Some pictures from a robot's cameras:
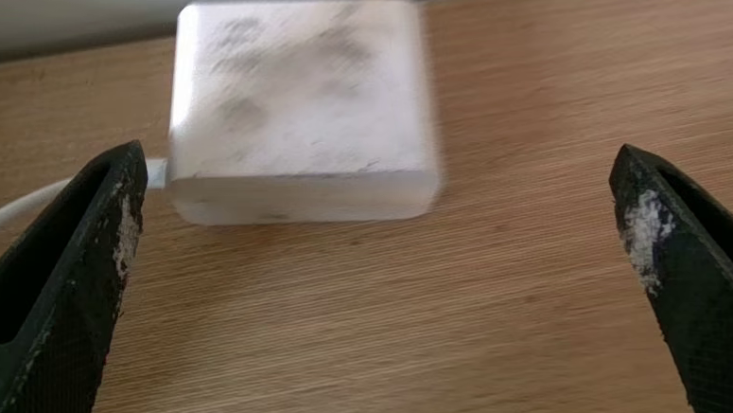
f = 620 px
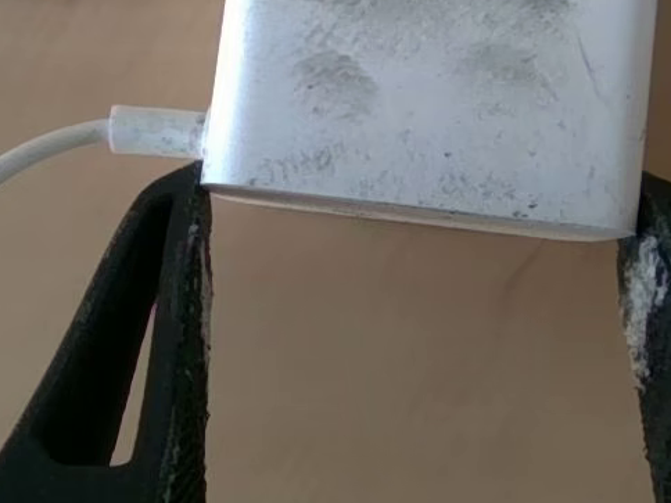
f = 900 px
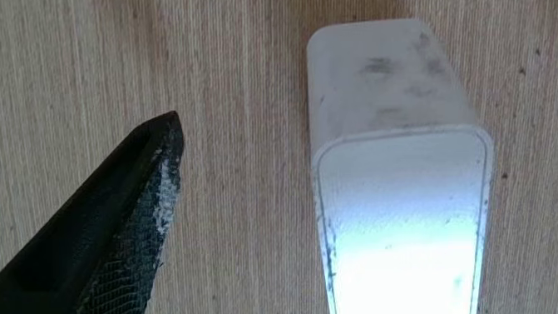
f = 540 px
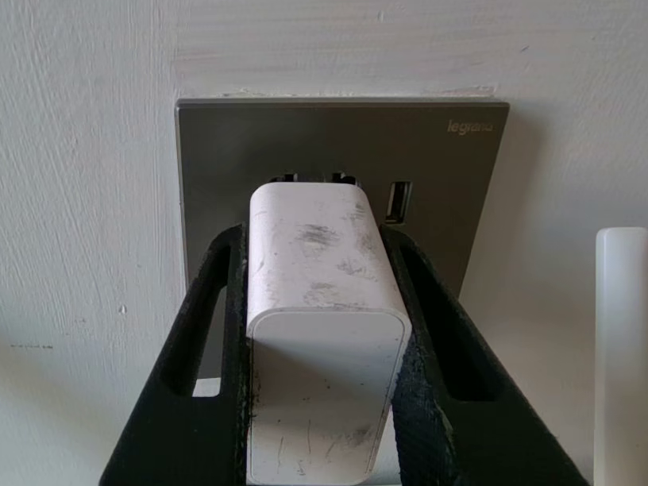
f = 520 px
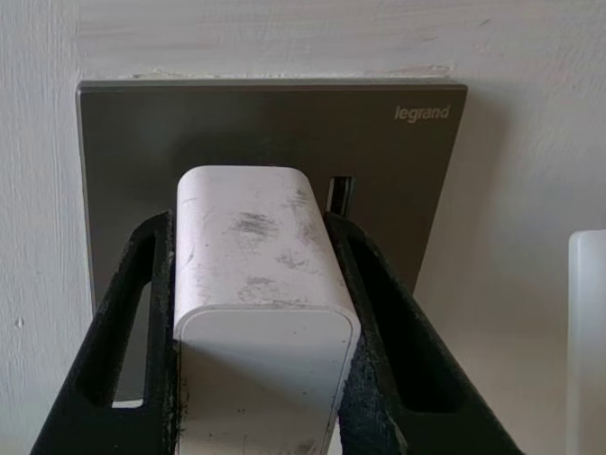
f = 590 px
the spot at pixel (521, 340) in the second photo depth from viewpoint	15.1 cm.
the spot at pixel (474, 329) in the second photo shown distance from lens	15.2 cm.
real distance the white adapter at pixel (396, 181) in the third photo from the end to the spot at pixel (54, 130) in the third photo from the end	9.4 cm.
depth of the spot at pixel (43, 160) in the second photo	15.9 cm.
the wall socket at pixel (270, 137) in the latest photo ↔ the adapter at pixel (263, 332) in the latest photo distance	5.4 cm.
